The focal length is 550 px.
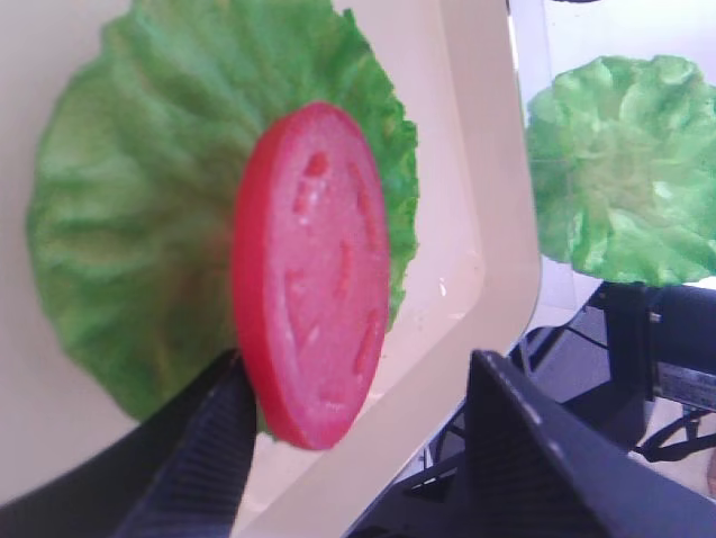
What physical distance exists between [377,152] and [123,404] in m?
0.100

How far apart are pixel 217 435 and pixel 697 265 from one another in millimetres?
256

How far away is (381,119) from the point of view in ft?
0.548

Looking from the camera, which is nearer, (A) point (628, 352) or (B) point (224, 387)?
(B) point (224, 387)

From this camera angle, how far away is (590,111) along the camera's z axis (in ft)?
0.832

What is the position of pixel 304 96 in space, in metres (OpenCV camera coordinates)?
(-0.014, -0.046, 0.145)

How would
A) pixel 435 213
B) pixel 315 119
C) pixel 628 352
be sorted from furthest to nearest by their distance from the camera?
1. pixel 628 352
2. pixel 435 213
3. pixel 315 119

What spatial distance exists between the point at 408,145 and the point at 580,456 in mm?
120

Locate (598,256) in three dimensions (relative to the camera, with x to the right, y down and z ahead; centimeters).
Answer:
(12.8, -0.7, 29.3)

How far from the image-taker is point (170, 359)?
0.130 metres

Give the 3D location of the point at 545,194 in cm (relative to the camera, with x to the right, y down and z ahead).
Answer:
(9.2, -3.7, 26.8)

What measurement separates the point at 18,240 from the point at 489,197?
184mm

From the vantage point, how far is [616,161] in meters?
0.258

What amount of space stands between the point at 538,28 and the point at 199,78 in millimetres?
154

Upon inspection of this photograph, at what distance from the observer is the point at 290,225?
10.6 cm

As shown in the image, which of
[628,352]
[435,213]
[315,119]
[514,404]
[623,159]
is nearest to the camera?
[514,404]

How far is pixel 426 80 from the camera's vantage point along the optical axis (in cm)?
21.4

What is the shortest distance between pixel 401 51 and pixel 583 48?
0.556ft

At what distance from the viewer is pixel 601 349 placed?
0.469 metres

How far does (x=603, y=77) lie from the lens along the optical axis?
24.3cm

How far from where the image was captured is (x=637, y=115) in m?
0.243

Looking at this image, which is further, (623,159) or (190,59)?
(623,159)
